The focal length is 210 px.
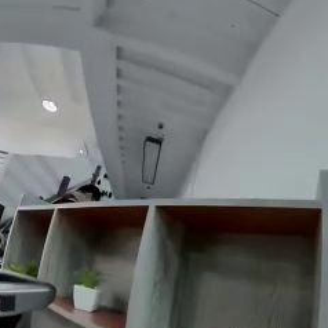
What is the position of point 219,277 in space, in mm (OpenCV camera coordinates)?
(91, 202, 327)

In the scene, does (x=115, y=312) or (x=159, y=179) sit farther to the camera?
(x=159, y=179)

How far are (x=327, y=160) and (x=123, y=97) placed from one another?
241.1cm

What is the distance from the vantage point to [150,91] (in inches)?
92.16

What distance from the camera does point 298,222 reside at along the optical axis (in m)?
0.237

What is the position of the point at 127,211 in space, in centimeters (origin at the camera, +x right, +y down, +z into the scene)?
(-6.9, 8.4, 39.5)

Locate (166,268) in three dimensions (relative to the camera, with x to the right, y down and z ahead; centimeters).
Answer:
(-0.4, 16.8, 32.3)

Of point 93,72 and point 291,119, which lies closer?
point 291,119

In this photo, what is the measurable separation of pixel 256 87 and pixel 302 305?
1184mm

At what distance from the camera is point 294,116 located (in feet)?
1.947

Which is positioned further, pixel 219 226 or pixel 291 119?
pixel 291 119

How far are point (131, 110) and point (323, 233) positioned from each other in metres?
2.655

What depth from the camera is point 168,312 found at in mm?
307

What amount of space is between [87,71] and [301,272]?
234.9 cm

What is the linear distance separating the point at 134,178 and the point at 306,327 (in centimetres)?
387.7

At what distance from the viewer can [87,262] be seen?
1.747 ft

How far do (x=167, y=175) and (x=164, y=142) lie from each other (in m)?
0.804

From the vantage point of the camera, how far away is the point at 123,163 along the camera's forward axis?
3.704 metres

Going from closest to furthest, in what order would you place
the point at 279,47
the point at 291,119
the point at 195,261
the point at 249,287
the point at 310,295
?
the point at 310,295 → the point at 249,287 → the point at 195,261 → the point at 291,119 → the point at 279,47

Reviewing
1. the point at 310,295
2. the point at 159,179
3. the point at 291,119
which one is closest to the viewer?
the point at 310,295

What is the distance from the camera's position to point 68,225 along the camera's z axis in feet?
1.689

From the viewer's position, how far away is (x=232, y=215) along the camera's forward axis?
11.07 inches

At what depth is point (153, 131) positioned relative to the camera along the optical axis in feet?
9.343
